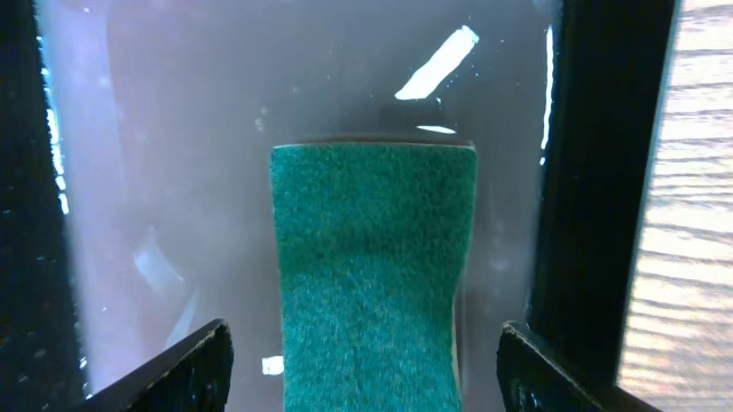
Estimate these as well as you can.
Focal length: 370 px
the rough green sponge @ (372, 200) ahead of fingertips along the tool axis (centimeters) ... 2.4
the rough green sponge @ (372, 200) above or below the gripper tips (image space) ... above
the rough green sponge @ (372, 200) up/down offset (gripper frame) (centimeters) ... up 2.9
